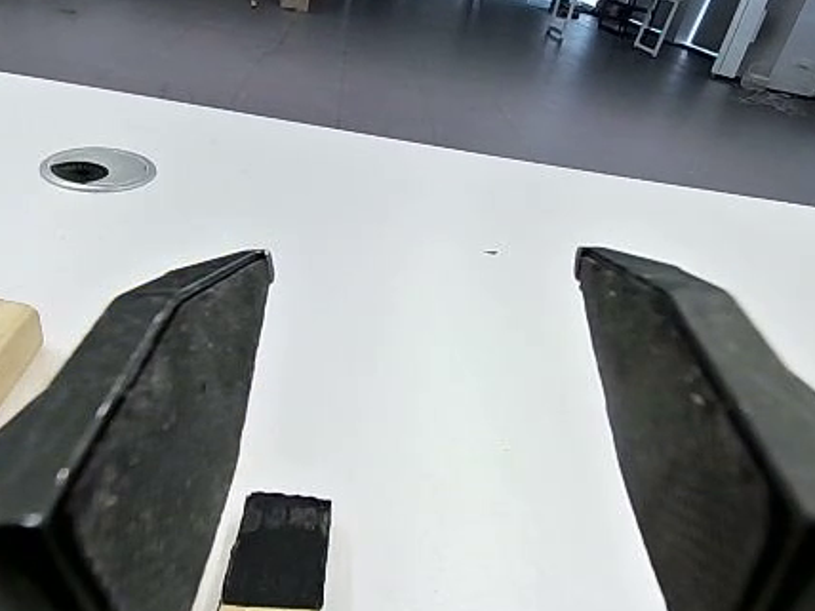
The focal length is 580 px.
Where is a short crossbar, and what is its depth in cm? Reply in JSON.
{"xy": [277, 556], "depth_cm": 15.4}
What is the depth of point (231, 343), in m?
0.09
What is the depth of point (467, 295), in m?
0.30
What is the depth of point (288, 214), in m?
0.33
